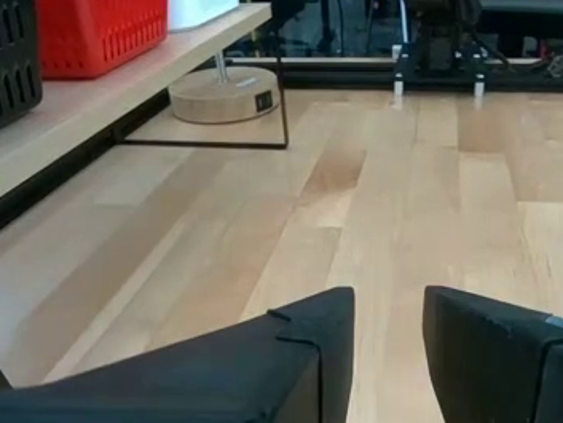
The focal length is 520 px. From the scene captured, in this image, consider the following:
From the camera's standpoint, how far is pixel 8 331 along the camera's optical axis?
37.6cm

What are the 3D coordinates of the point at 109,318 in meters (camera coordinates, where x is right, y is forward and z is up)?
(-0.121, 0.381, -0.076)

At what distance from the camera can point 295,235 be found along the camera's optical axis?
0.458 meters

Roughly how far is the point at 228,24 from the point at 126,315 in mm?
235

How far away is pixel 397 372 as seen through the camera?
309mm

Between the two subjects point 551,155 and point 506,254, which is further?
point 551,155

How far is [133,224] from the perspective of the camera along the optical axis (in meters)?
0.500

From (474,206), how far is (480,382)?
426 mm

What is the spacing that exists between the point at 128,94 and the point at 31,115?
0.051 m

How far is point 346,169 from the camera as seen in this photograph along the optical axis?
0.568 m

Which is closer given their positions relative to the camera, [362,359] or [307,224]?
[362,359]

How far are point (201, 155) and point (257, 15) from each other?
0.216 meters

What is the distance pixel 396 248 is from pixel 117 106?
24.7cm

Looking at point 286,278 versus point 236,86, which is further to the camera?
point 236,86

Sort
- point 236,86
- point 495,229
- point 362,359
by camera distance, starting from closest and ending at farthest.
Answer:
1. point 362,359
2. point 495,229
3. point 236,86

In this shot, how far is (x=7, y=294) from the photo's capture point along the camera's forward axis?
416 millimetres

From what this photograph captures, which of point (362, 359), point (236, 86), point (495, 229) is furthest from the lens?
point (236, 86)

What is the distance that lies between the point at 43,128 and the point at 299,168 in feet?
1.192

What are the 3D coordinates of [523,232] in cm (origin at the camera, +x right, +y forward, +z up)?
(21.1, 42.7, -1.8)

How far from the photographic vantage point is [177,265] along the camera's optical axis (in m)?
0.435

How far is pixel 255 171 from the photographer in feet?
1.909

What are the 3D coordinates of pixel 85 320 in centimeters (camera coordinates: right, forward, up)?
(-13.7, 38.1, -7.7)

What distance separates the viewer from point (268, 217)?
0.488 meters
